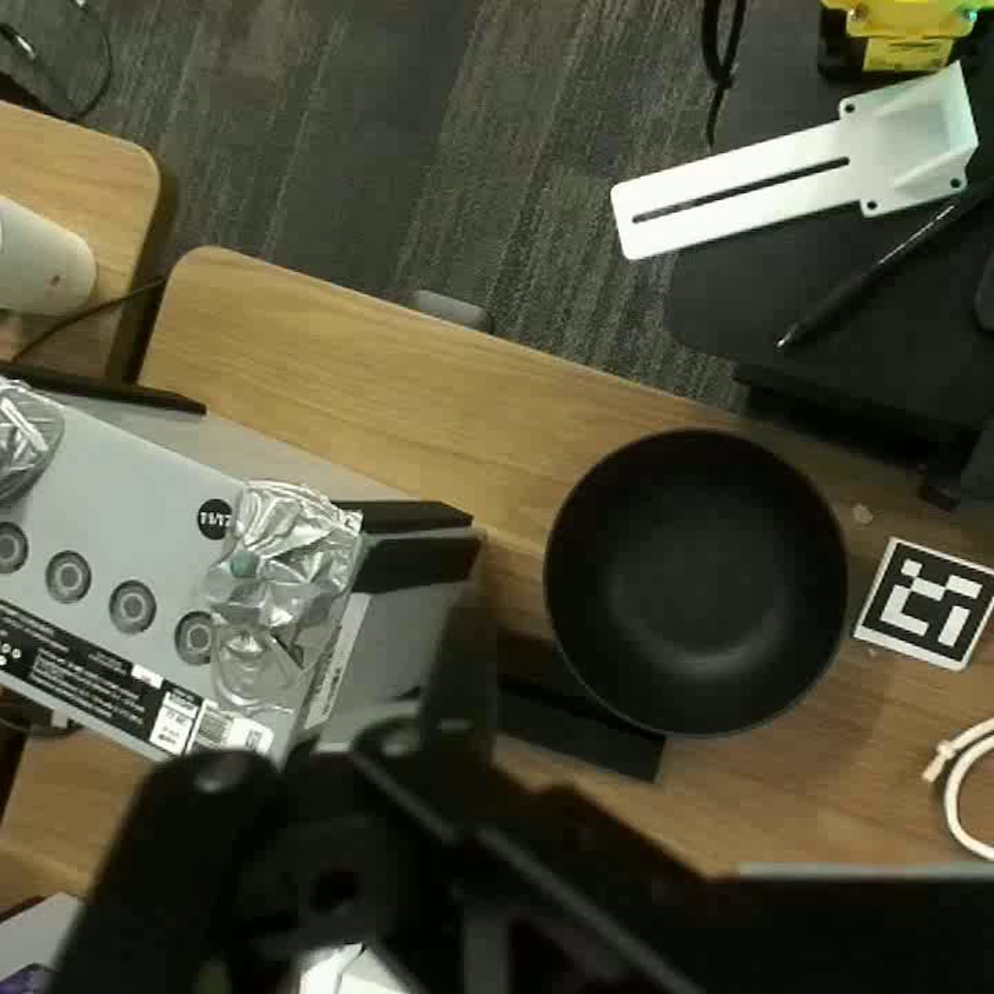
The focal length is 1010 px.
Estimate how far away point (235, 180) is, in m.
1.514
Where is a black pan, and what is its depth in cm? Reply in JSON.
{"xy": [696, 579], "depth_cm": 61.3}
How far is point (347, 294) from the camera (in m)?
0.679
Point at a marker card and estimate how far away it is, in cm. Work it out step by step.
Location: (929, 603)
Edges: (873, 585), (986, 625)
Size in the image = sqrt((986 - 873)**2 + (625 - 585)**2) = 120 px
Actual size ~ 6.6 cm
Distance from the camera = focal length * actual size / size in the image = 1010 * 6.6 / 120 = 55.5 cm
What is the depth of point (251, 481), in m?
0.482
